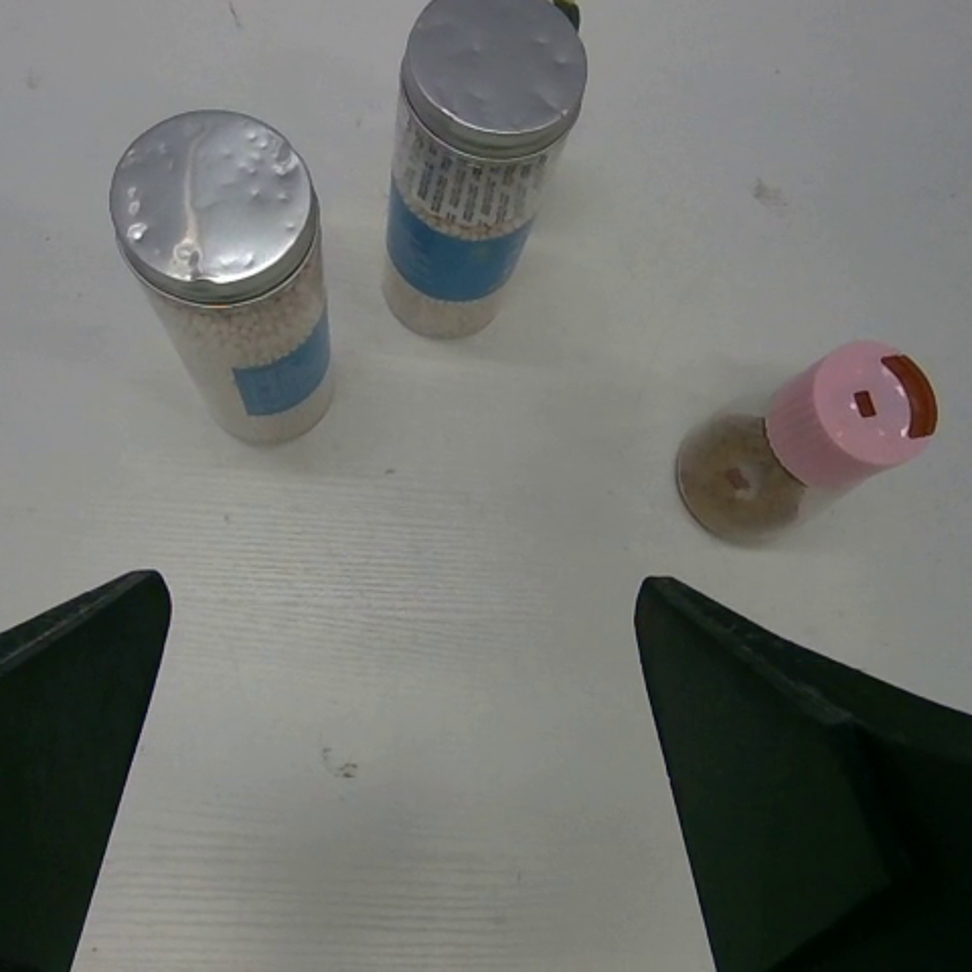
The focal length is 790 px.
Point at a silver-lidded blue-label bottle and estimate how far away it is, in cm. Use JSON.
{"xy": [495, 69], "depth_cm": 23.8}
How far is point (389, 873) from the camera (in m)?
0.321
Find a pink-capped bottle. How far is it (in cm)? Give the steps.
Position in the image: (770, 460)
Edges: (687, 506), (927, 375)
Span in the image = sqrt((927 - 687)**2 + (506 - 375)**2) = 273 px
Real span ~ 11.3 cm
Depth = focal length * real span / span in the image = 790 * 11.3 / 273 = 32.7 cm
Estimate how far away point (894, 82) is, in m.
0.435
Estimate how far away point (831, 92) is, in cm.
43.0
